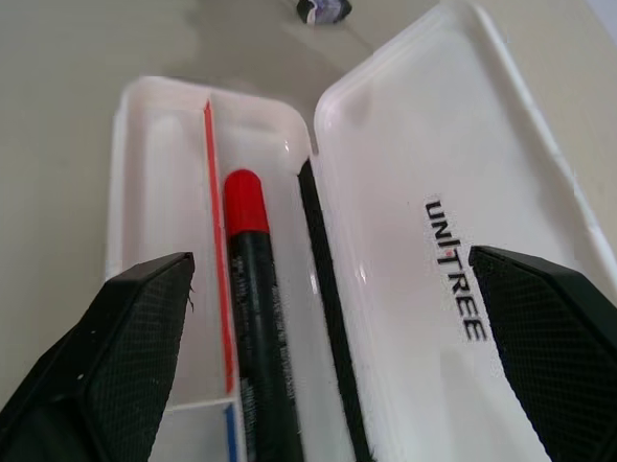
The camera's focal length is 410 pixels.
> Give the 3D distance separating the surface at column 380, row 204 and the thin red-and-blue stick at column 223, row 292. Reply in plain English.
roughly 2.9 in
> Who is nearer to the camera, the surface at column 175, row 335 or the surface at column 380, row 204? Reply in plain English.
It looks like the surface at column 175, row 335 is nearer.
> Out of the thin red-and-blue stick at column 223, row 292 and the surface at column 107, row 451, which one is the farther away? Reply in plain English.
the thin red-and-blue stick at column 223, row 292
> Range to the surface at column 611, row 355? Reply in plain English.
Approximately 2.4 in.
> What's the z-distance of the surface at column 336, row 337 from the camera? Reply in plain English.
Its depth is about 6.8 in.
> For this image, is the surface at column 412, row 96 less than 5 in away from the camera? Write 1 for yes and 0 for no.
0
> Estimate the camera's range to the surface at column 557, row 436. Reply in plain English.
Approximately 2.8 in.
